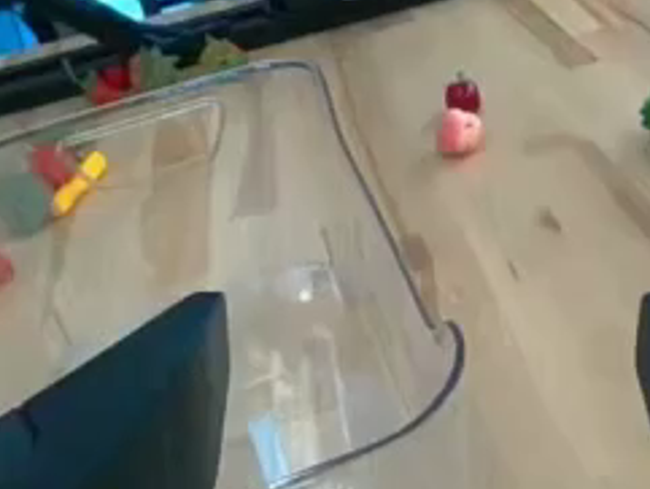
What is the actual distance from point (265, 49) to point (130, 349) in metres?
0.675

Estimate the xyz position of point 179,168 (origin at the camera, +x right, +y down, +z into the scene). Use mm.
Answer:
(-94, -50, 581)

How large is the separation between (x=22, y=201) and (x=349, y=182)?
228mm

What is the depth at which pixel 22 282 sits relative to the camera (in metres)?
0.502

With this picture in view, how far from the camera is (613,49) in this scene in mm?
572

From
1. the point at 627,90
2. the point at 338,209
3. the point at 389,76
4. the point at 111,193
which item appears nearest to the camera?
the point at 338,209

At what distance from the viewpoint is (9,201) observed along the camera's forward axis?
1.957ft

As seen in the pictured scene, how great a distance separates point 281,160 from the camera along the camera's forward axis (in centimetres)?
55.3

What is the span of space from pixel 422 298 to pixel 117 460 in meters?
0.337

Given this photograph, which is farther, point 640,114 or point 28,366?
point 640,114

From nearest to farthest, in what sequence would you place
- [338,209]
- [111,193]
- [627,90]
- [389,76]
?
[338,209] < [627,90] < [111,193] < [389,76]

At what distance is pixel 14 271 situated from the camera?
516mm

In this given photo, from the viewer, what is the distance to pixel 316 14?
740mm

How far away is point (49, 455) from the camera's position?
0.068 meters

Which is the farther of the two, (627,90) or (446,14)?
(446,14)

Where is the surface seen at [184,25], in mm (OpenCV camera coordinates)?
(-125, -197, 787)

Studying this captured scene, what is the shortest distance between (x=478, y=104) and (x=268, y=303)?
0.200 metres

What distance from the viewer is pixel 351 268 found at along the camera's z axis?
1.430 ft

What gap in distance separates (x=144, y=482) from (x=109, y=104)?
667 millimetres

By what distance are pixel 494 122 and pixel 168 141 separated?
23.2cm

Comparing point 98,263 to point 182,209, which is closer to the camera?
point 98,263

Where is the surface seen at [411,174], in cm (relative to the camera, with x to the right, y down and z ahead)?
(5.0, -4.0, 50.0)

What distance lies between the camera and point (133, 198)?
558mm
